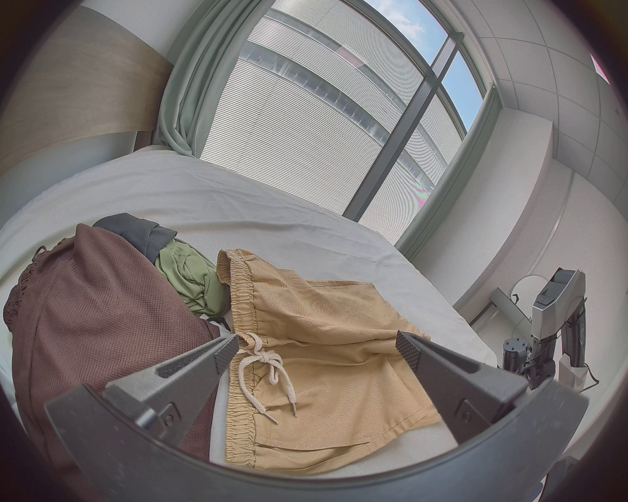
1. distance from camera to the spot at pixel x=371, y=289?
about 0.517 metres
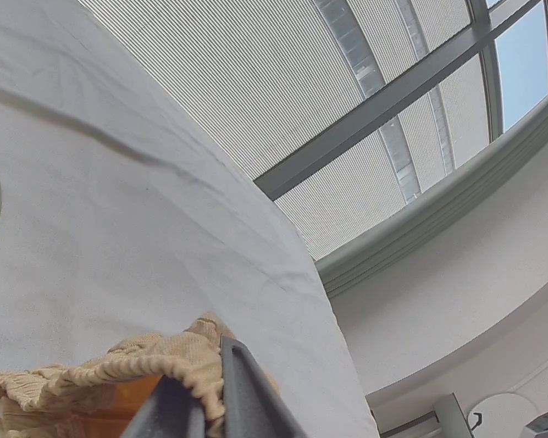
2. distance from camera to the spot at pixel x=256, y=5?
about 0.995 metres
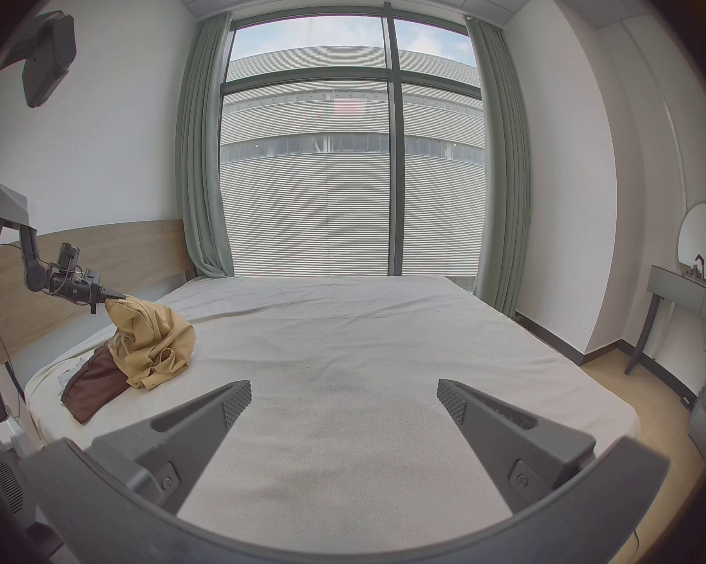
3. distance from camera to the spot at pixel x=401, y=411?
about 0.384 metres
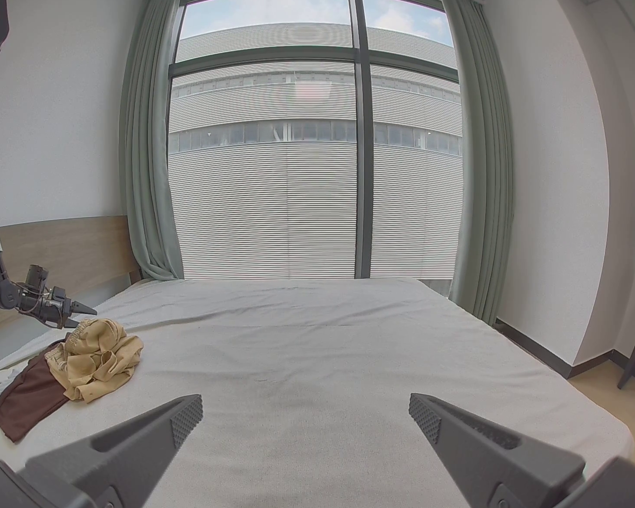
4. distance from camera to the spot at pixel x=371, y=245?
about 1.494 metres
